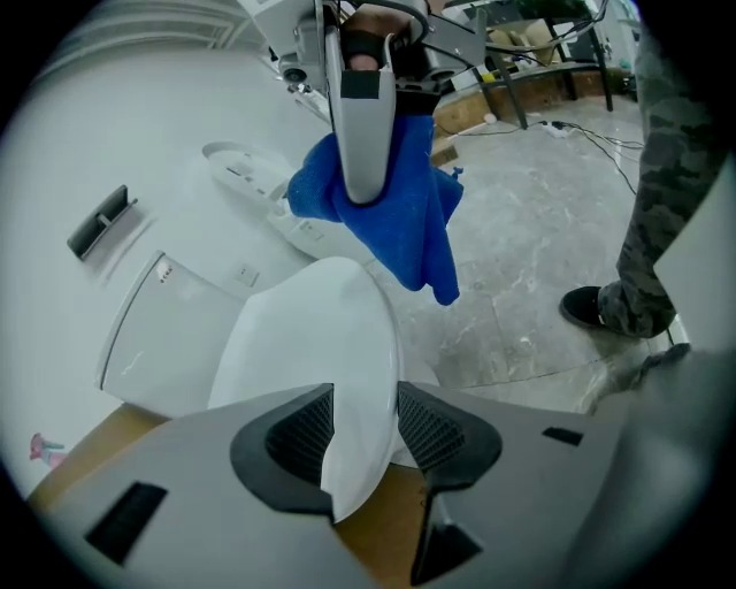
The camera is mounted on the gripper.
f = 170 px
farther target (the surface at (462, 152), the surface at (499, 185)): The surface at (462, 152)
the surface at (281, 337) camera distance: 246 millimetres
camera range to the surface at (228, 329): 388 millimetres
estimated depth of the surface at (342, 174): 95 millimetres
